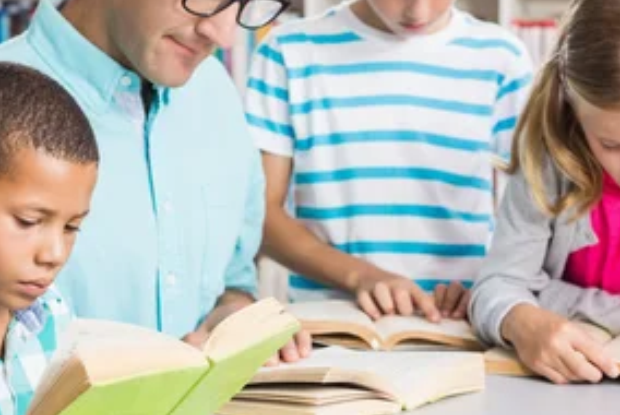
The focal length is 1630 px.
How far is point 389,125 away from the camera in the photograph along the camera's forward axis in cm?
246

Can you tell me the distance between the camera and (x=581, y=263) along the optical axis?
2088 mm

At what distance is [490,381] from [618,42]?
436mm

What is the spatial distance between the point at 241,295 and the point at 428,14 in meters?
0.53

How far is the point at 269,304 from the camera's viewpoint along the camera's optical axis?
162cm

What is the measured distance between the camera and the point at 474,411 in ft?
5.71

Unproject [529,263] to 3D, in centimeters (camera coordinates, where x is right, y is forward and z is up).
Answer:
(27, 207, -7)

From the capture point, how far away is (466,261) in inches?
97.2

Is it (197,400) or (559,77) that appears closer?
(197,400)

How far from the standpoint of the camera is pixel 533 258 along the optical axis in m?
2.07

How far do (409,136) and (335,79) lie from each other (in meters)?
0.14

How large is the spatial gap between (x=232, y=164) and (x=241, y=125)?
0.07m

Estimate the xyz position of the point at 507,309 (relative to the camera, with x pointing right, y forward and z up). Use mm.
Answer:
(236, 1976, -121)

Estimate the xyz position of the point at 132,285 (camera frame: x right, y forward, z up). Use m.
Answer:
(-0.21, 1.92, -0.09)

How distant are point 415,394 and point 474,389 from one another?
0.36 ft

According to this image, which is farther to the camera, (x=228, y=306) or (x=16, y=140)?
(x=228, y=306)

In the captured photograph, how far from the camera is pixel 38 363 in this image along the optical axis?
164cm

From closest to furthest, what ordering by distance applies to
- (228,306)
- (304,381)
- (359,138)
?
1. (304,381)
2. (228,306)
3. (359,138)

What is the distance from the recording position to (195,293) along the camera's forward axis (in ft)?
6.58

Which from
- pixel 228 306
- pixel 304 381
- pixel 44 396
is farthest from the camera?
pixel 228 306

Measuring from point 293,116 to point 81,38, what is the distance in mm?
652

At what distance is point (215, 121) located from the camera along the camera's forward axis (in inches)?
81.8

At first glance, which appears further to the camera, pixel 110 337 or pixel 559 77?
pixel 559 77
